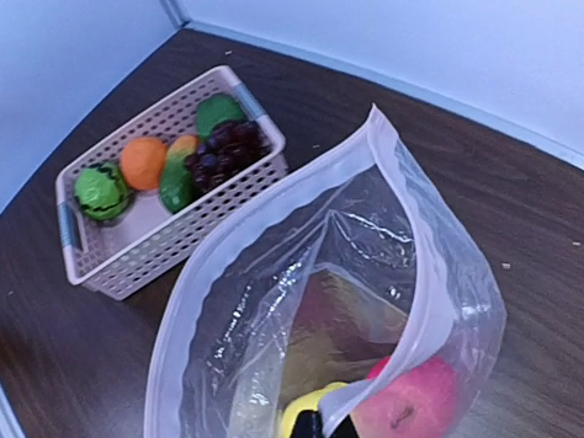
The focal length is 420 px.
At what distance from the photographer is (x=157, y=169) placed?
0.539 meters

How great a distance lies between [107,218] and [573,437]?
0.608 meters

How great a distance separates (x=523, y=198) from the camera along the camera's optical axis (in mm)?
417

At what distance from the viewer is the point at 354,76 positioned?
0.587 meters

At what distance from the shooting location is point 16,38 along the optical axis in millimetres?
610

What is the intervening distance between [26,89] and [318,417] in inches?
32.88

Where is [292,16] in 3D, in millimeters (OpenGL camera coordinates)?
(-3, 323, -615)

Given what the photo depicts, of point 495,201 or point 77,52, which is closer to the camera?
point 495,201

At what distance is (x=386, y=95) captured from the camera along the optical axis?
21.68 inches

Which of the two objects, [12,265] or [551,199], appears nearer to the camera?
[551,199]

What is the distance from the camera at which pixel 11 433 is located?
0.446 meters

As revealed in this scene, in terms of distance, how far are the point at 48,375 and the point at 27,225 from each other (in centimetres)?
29.6

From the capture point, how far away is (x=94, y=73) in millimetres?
772

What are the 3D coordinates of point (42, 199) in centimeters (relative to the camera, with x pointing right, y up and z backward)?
(-45.3, 3.1, -66.7)

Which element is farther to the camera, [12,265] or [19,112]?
[19,112]

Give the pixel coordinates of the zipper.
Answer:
[258, 226]

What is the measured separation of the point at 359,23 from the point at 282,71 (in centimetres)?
15.6

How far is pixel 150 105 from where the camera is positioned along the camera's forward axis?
702mm
